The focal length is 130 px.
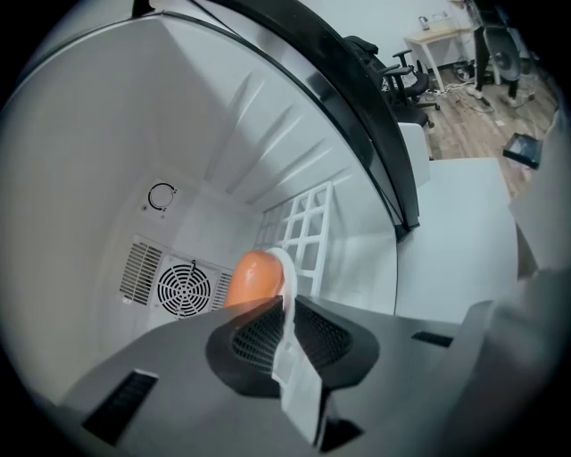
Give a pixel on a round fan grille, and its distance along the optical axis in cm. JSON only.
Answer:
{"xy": [189, 288], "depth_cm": 17.1}

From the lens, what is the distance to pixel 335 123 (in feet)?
0.34

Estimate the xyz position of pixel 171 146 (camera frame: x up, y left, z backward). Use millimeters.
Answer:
(112, 157, -133)

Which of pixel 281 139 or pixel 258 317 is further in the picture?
pixel 281 139

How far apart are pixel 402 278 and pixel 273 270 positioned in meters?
0.26

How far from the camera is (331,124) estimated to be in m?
0.10

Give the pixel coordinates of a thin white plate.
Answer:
[290,284]

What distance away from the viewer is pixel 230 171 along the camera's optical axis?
0.551ft

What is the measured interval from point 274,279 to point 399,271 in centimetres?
25.6

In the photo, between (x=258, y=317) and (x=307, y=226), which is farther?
(x=307, y=226)

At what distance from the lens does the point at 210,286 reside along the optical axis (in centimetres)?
19.4

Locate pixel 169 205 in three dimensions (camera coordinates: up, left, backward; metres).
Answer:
(0.037, 0.188, -0.173)

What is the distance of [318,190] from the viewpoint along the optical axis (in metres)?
0.16

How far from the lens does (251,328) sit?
0.213 feet

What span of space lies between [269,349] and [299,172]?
0.568 ft

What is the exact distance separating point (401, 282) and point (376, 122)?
0.887ft

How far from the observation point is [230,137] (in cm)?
11.8

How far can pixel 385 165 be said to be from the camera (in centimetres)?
12.8

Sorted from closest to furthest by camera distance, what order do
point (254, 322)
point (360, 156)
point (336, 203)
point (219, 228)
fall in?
1. point (254, 322)
2. point (360, 156)
3. point (336, 203)
4. point (219, 228)
